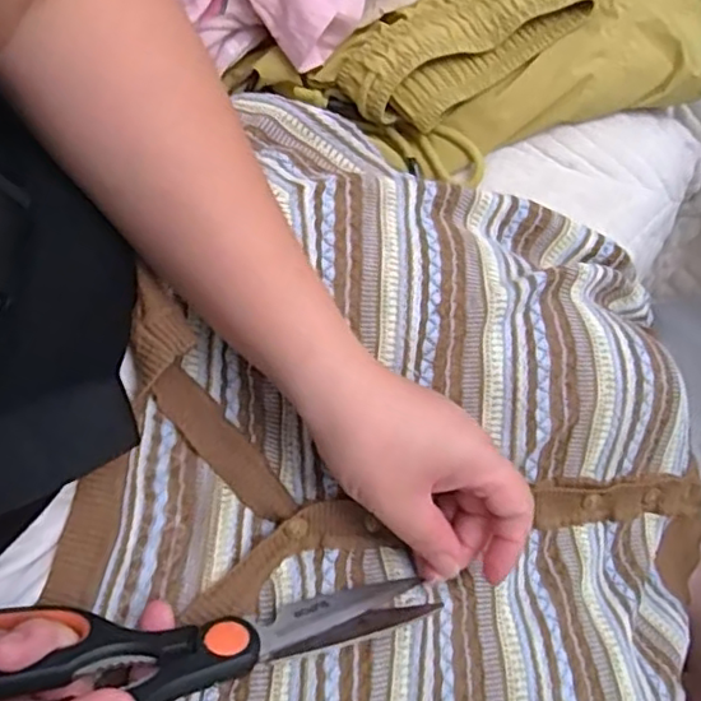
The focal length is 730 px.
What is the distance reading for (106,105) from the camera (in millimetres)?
279

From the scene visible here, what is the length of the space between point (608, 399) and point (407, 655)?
171 mm

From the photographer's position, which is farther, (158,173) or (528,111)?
(528,111)

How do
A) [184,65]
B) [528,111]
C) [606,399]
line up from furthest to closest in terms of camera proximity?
[528,111] > [606,399] > [184,65]

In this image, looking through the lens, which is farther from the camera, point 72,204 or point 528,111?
point 528,111

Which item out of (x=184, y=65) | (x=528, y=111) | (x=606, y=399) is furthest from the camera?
(x=528, y=111)

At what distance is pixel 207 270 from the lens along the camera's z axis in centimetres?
30.5

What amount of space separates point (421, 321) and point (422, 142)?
16.2 cm

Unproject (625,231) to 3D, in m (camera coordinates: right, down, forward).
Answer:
(0.187, -0.082, 0.496)

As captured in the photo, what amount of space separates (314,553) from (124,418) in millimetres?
114

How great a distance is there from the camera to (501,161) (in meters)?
0.493

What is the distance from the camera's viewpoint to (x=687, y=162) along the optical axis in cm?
53.6

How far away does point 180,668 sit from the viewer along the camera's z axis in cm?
28.5

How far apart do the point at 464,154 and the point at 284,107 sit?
0.437 feet

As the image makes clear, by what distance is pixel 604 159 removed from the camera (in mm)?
494

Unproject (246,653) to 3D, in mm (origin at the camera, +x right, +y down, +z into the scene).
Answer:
(-42, 123, 297)

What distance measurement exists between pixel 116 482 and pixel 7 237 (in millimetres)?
123

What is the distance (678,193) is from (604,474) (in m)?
0.247

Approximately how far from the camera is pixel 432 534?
1.085ft

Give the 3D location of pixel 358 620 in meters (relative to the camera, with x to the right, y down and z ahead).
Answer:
(0.004, 0.121, 0.328)

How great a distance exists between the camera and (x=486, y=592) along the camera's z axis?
0.367m

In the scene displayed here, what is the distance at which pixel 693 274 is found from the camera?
28.40 inches

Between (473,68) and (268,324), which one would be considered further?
(473,68)
